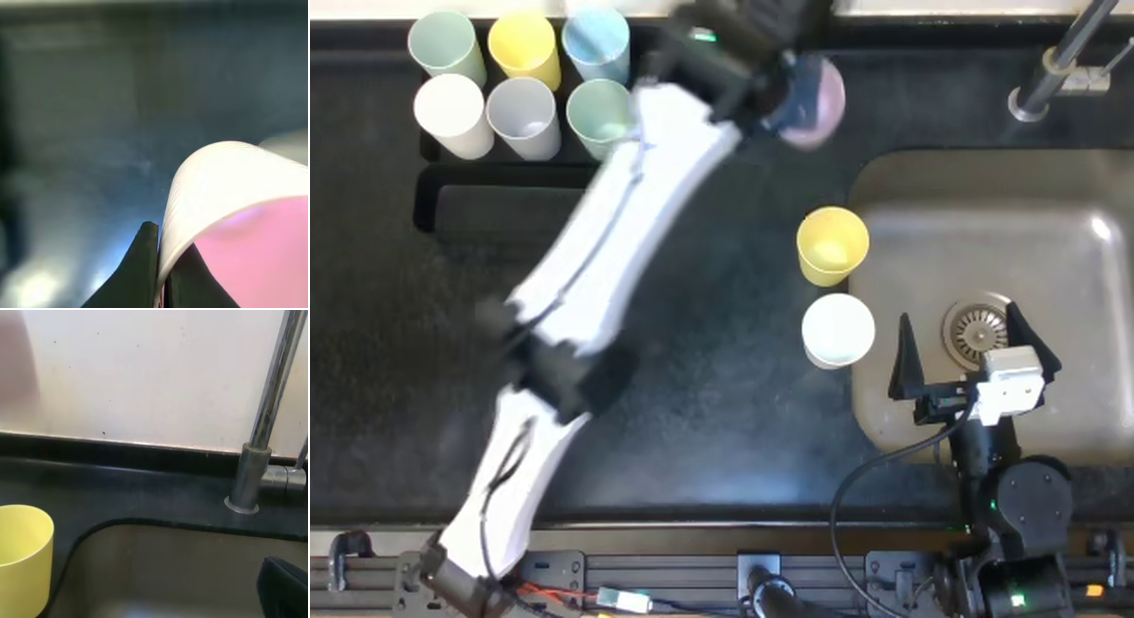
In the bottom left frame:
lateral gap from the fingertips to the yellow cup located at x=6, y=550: 11.0 centimetres left
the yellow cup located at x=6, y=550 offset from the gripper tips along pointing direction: 12.2 centimetres
